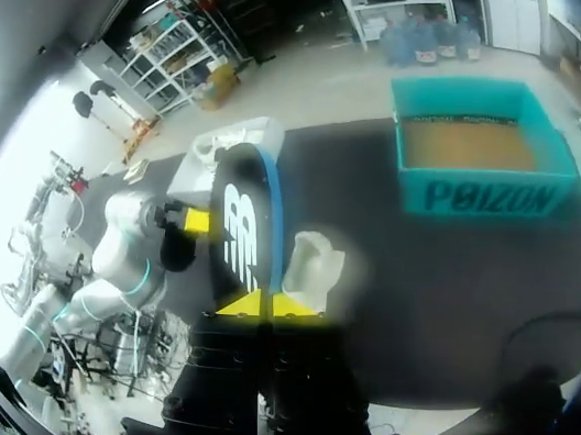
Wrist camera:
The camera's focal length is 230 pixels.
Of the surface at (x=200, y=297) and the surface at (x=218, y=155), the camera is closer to the surface at (x=200, y=297).
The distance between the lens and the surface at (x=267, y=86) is 2.647m.
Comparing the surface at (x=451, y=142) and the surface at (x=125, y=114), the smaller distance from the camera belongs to the surface at (x=451, y=142).
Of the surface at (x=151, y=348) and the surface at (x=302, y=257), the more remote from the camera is the surface at (x=151, y=348).
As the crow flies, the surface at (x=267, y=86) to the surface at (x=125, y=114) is 3.287m.
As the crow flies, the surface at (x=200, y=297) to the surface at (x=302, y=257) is 0.353m.
